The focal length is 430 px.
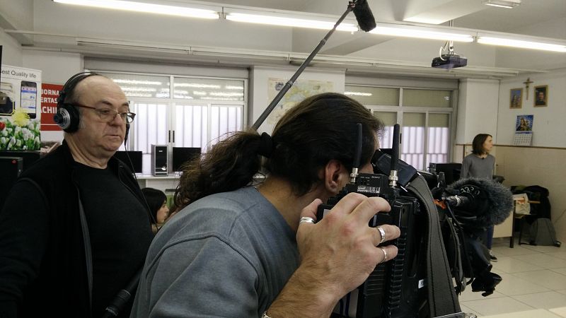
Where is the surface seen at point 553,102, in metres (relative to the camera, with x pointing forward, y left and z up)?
(7.12, -4.51, 0.95)

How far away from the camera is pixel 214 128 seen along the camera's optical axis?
24.1ft

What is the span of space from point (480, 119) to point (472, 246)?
7.82 m

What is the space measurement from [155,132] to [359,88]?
3793 millimetres

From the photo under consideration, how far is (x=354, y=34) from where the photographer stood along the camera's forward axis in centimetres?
524

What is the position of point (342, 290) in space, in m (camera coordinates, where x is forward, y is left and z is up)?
(0.71, -0.10, -0.22)

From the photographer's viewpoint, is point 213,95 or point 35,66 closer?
point 35,66

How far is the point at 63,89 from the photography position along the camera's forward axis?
164 cm

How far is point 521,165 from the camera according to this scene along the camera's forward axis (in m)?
7.70

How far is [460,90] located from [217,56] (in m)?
4.87

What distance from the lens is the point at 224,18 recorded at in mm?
3840

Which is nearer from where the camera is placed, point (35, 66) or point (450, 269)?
point (450, 269)

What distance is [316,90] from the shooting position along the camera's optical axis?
7406 mm

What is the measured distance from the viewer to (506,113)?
8.13 meters

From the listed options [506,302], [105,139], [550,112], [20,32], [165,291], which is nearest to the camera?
[165,291]

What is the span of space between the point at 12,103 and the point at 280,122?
2.96 metres

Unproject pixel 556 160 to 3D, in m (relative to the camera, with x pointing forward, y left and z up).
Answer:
(7.04, -4.51, -0.02)

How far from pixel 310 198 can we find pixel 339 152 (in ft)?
0.39

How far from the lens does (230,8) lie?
3.71 metres

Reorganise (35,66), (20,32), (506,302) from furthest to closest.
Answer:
(35,66), (20,32), (506,302)

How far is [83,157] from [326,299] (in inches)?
47.5

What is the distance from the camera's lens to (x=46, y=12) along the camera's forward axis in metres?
6.00

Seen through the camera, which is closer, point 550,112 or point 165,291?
point 165,291
